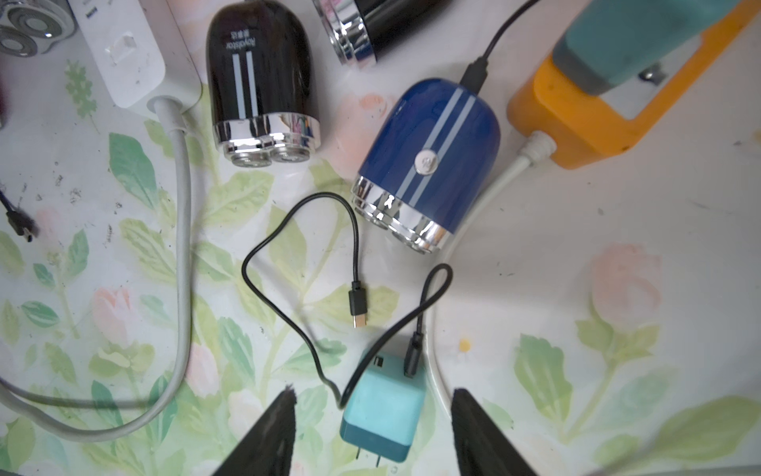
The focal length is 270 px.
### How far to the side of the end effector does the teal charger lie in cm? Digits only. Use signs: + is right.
+0.4

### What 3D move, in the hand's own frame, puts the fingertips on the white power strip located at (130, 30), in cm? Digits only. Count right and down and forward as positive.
-13.2, -12.2, +11.4

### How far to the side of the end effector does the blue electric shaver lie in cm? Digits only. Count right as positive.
+2.3

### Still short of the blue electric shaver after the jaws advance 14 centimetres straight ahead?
no

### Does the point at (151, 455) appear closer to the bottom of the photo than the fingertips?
yes

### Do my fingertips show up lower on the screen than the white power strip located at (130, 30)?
yes

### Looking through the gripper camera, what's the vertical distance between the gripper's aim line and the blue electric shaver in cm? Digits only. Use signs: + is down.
-6.6

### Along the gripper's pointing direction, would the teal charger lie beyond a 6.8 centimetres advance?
no

